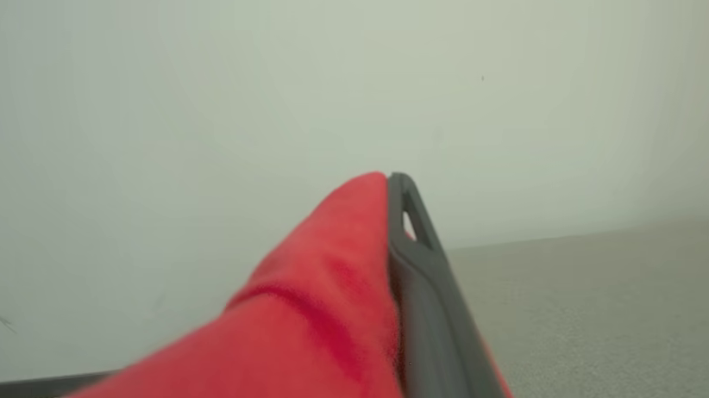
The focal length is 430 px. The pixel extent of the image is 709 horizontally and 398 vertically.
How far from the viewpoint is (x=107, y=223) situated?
0.740 metres

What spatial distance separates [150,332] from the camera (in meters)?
0.821

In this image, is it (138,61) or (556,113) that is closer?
(138,61)

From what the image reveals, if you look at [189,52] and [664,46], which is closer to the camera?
[189,52]

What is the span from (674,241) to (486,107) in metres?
0.375

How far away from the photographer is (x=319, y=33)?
68.3 centimetres

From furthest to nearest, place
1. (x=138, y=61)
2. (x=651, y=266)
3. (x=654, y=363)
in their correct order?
(x=138, y=61), (x=651, y=266), (x=654, y=363)

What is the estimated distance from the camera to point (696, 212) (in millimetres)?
919

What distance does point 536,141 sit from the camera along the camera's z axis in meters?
0.798

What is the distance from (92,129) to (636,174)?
1008 mm

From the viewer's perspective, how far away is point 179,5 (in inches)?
25.37

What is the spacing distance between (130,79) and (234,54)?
6.42 inches

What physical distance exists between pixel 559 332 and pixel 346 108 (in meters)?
0.471

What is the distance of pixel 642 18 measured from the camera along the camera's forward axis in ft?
2.432

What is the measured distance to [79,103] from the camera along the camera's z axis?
67.2cm

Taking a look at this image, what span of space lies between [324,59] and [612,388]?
0.584m

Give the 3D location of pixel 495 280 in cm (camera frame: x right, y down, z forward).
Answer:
(18.0, 10.3, 53.7)

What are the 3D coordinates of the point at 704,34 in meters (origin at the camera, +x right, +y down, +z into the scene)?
(0.651, -0.307, 0.770)

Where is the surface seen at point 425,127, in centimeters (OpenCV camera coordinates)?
(12.8, -12.8, 75.9)

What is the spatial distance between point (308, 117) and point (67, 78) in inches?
14.46

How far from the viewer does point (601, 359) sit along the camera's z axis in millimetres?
405

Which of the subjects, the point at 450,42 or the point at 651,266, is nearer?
the point at 651,266

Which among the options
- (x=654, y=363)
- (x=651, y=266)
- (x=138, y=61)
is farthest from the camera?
(x=138, y=61)
